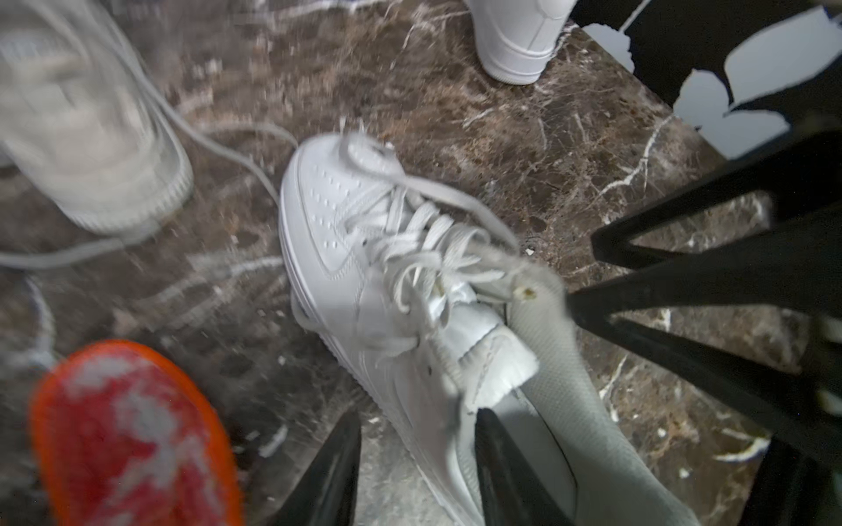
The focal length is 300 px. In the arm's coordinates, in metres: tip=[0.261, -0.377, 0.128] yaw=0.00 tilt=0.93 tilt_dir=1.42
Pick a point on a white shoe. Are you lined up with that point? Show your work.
White shoe: pixel (515, 26)
Going straight down, the gripper lands at: (380, 414)
Error right in the image ~ 0.115 m
Error up in the image ~ 0.324 m
Image right, in the arm's axes = (cos(yaw), sin(yaw)) = (cos(0.00), sin(0.00)) = (1.000, 0.000)
Image up, in the arm's axes = (-sin(yaw), cos(yaw)) = (0.000, 1.000)
Move = error right * image right + error up * image up = 0.115 * (1.000, 0.000) + 0.324 * (0.000, 1.000) = (0.115, 0.324) m
Target = tip + move = (0.261, -0.377) + (0.115, 0.324) = (0.376, -0.053) m
Distance to move = sqrt(0.115**2 + 0.324**2) = 0.344 m
Lined up (within 0.02 m)? 0.344 >= 0.02, so no
